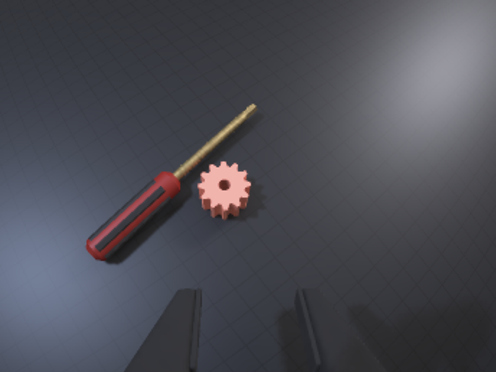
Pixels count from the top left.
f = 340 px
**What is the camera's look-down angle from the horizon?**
Approximately 67°.

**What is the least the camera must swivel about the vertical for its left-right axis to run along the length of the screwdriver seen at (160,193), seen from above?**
Approximately 48°.

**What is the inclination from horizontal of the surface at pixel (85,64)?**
Approximately 0°.

